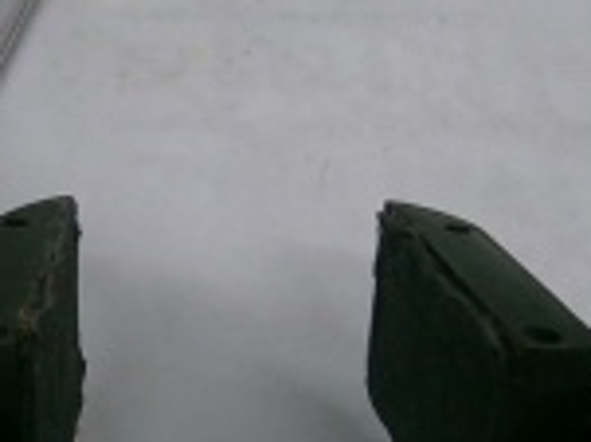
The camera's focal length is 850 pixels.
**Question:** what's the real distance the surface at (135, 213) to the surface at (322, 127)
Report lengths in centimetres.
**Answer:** 3.6 cm or so.

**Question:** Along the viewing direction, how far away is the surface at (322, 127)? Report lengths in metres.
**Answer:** I'd say 0.147 m.

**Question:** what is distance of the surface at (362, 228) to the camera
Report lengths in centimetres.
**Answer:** Depth: 13.6 cm.

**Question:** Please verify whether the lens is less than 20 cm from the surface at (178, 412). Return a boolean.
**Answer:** True

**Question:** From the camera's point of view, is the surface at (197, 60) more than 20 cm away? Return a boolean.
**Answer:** False

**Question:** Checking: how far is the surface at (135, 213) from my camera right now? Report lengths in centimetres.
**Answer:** The surface at (135, 213) sits about 13.1 cm away.

